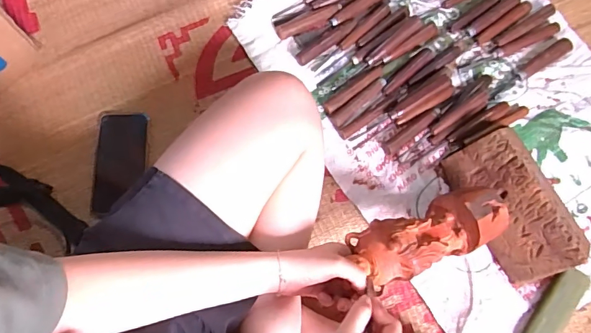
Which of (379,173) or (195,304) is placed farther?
(379,173)

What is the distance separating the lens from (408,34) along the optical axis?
2.243 ft

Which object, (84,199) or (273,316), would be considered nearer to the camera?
(273,316)

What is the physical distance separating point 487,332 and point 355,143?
324mm

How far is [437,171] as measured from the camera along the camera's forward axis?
0.654 metres

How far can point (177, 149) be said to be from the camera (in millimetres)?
487

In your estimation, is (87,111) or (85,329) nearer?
(85,329)

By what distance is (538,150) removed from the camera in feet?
2.176

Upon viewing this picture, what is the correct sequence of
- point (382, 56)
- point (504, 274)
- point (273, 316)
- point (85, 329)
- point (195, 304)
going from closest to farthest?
1. point (85, 329)
2. point (195, 304)
3. point (273, 316)
4. point (504, 274)
5. point (382, 56)

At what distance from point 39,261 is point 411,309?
47.6cm

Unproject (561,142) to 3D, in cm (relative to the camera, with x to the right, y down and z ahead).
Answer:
(41.0, -3.7, 65.6)

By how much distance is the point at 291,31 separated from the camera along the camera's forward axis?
0.703 m

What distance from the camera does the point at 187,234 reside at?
447 mm

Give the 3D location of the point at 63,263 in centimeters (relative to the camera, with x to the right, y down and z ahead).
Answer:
(-20.1, 8.4, 36.9)

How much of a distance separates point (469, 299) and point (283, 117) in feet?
1.218

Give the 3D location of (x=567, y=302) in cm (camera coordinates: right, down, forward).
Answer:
(36.9, 18.4, 57.6)

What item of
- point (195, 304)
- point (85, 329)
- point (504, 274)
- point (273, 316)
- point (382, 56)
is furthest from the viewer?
point (382, 56)

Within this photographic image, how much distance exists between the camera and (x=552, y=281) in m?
0.596

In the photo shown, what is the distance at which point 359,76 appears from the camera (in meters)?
0.684

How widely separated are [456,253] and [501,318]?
0.127 m

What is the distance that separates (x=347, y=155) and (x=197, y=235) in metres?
0.295

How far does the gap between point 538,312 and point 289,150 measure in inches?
16.13

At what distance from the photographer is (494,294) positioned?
1.976 ft
